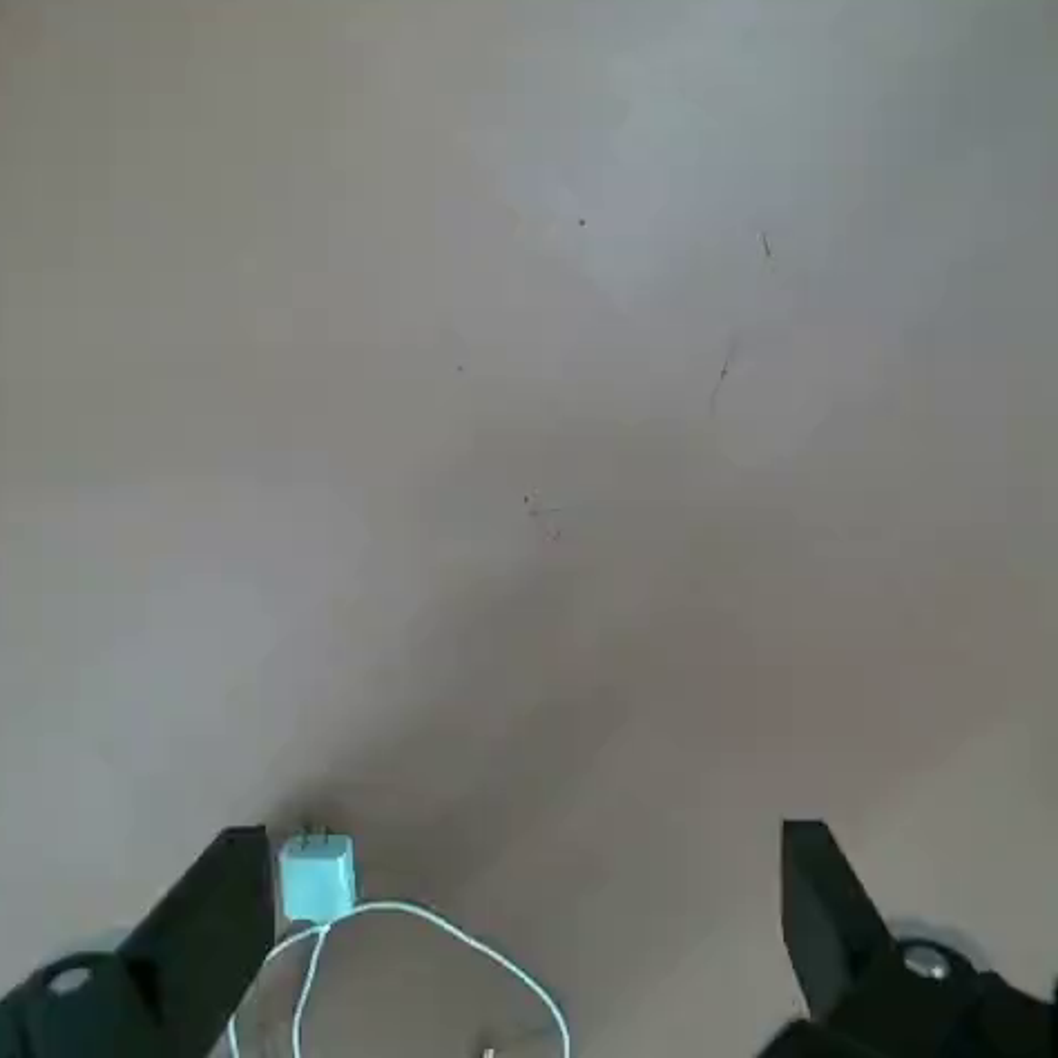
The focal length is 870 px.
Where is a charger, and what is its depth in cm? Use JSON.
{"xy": [318, 862], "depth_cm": 52.6}
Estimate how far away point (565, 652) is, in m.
0.520
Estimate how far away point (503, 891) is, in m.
0.559
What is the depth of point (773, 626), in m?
0.514
